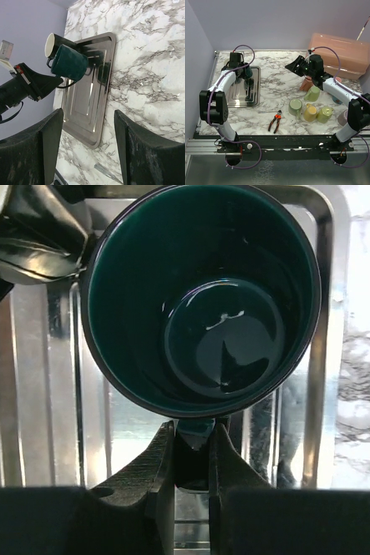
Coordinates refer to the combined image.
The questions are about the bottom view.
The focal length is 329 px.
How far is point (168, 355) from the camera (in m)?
0.162
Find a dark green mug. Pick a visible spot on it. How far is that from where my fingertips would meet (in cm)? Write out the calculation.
Where the fingertips would meet: pixel (195, 431), depth ≈ 14.9 cm
Dark green mug: pixel (199, 302), depth ≈ 16.1 cm
Forward = object depth − fingertip depth = 16.1 − 14.9 = 1.2 cm
Right of the fingertips ≈ 0.1 cm
Down from the fingertips ≈ -6.2 cm
Straight-line distance = √(forward² + right² + down²) = √(1.2² + 0.1² + (-6.2)²) = 6.3 cm
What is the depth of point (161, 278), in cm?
15.1
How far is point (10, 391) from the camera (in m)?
0.243
